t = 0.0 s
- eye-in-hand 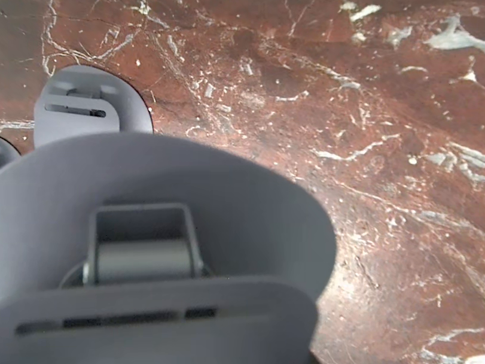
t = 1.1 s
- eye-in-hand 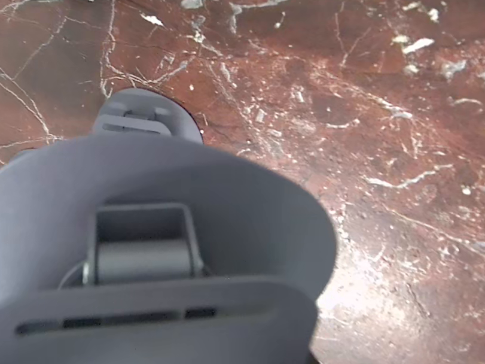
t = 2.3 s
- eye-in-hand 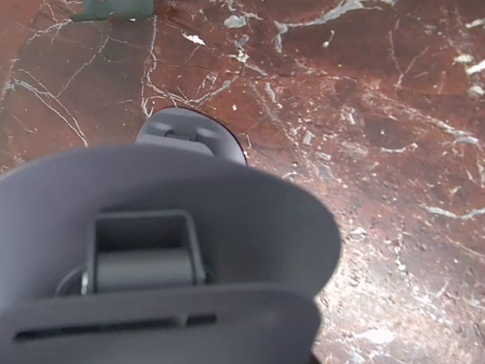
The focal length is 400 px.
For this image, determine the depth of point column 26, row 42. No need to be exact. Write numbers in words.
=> Two hundred eighty-seven millimetres.
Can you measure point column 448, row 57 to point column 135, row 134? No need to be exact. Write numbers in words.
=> One hundred eighty-two millimetres.
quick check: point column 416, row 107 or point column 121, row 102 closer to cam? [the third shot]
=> Point column 416, row 107.
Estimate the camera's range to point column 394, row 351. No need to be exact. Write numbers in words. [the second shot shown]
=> Two hundred sixty-three millimetres.
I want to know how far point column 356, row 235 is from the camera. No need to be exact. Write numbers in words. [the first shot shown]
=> Two hundred thirty-six millimetres.
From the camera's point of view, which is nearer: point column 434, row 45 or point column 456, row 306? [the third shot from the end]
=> Point column 434, row 45.
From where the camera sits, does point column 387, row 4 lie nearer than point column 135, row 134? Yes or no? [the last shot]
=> Yes.
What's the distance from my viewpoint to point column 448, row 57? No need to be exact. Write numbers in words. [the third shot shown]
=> Two hundred twelve millimetres.
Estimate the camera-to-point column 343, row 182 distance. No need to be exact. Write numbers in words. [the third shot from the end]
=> Two hundred twenty-eight millimetres.
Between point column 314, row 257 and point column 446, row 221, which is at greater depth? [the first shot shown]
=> Point column 446, row 221.
